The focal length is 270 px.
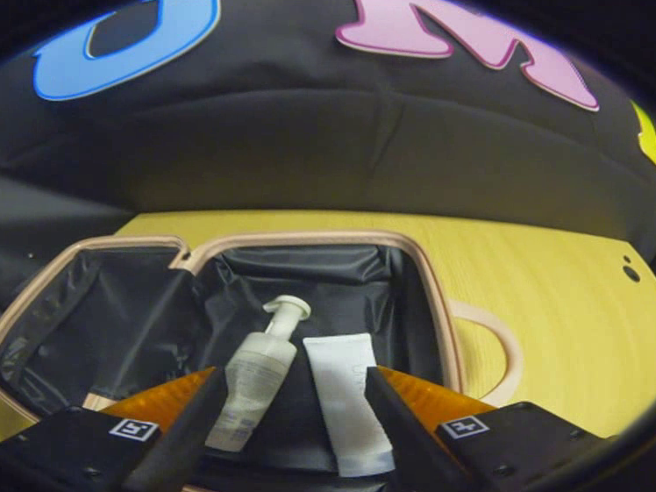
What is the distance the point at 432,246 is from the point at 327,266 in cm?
17.5

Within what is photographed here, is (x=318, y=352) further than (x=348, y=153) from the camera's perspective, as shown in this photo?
No

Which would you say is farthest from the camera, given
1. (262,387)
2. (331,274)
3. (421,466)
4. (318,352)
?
(331,274)

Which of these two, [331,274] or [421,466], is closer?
[421,466]

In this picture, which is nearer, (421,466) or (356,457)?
(421,466)

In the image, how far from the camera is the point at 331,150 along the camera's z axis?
0.33 metres

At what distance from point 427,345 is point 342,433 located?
3.94 inches

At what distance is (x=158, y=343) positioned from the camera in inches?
6.34

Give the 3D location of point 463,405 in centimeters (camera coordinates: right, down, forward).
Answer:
(6.3, 7.3, 8.2)

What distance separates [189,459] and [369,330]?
0.20 meters

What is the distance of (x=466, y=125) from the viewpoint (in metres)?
0.26

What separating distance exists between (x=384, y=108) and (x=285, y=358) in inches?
12.60

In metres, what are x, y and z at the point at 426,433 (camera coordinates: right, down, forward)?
(0.039, 0.071, 0.064)

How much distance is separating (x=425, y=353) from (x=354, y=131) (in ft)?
0.94

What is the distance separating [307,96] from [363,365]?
1.066ft

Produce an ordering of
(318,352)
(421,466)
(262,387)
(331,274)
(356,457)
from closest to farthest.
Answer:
(421,466)
(356,457)
(262,387)
(318,352)
(331,274)

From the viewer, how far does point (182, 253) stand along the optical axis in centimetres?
24.1

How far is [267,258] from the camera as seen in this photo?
0.910 feet

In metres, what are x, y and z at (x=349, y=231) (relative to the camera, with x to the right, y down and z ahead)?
(0.023, -0.018, 0.283)

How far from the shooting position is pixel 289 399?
0.17m

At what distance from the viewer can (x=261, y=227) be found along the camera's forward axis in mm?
399

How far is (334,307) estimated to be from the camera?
10.20 inches

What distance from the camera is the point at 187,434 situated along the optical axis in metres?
0.06
